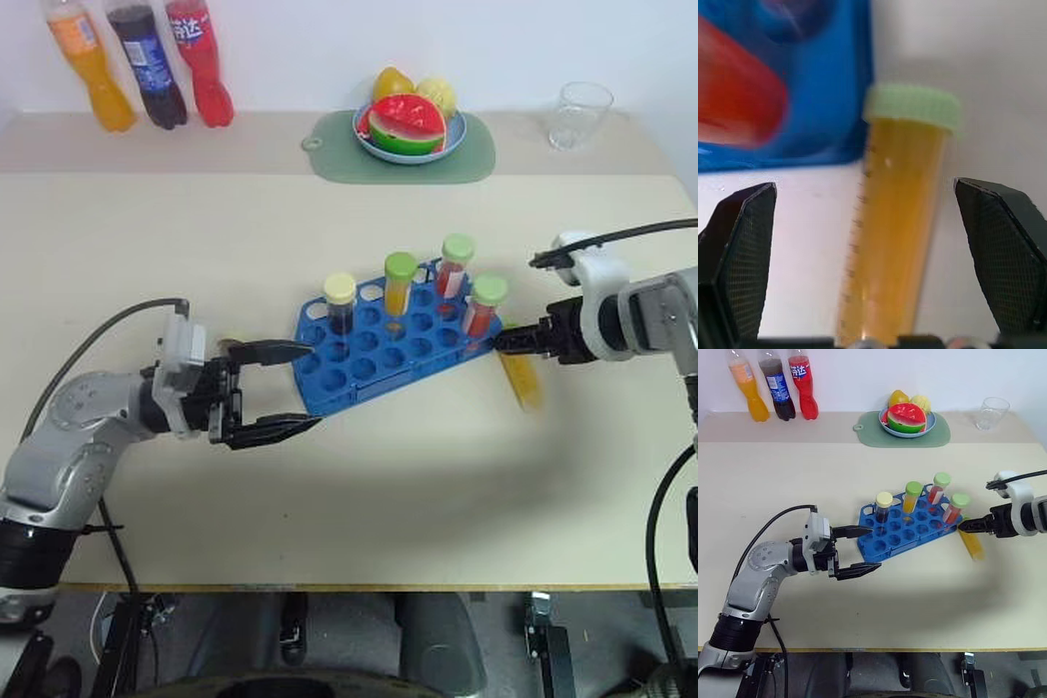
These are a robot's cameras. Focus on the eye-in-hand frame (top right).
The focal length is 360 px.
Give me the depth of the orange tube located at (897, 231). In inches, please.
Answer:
The depth is 4.9 inches.
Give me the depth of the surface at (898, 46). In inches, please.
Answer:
The depth is 5.9 inches.
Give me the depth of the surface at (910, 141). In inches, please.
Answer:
The depth is 4.8 inches.
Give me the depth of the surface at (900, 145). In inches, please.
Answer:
The depth is 4.8 inches.
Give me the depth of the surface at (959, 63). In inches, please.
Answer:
The depth is 5.7 inches.
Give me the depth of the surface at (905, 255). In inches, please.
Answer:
The depth is 5.0 inches.
